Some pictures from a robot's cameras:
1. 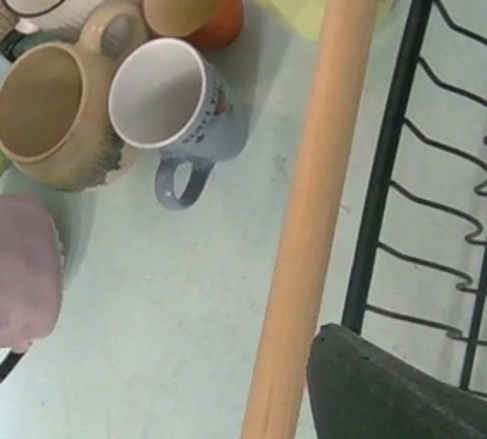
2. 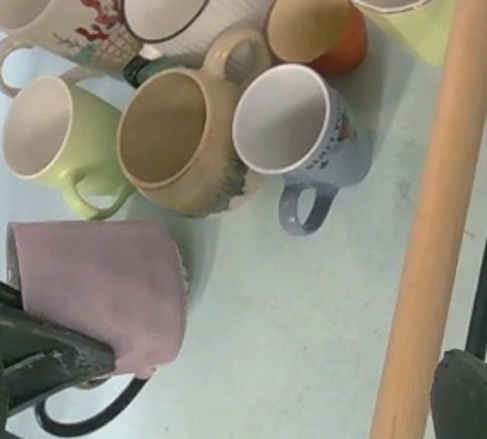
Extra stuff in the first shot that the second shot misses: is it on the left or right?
Right.
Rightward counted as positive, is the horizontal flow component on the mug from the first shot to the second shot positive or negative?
Positive.
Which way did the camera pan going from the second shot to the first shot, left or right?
Right.
